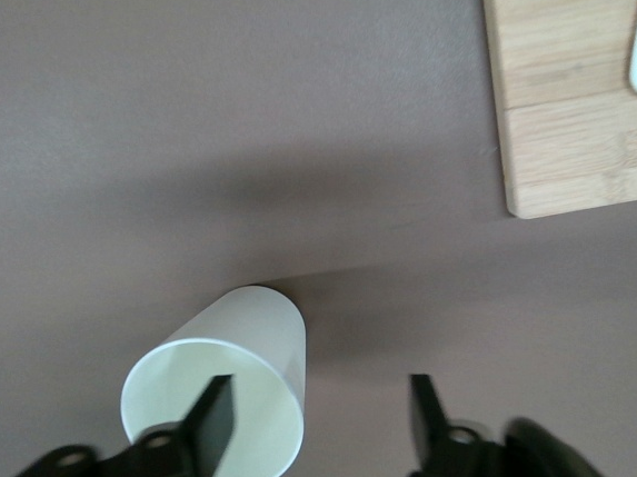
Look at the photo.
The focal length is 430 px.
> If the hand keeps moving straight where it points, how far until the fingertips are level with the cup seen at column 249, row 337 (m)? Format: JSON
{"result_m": 0.017}
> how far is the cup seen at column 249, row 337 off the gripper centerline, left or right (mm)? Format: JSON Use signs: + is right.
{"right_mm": -30}
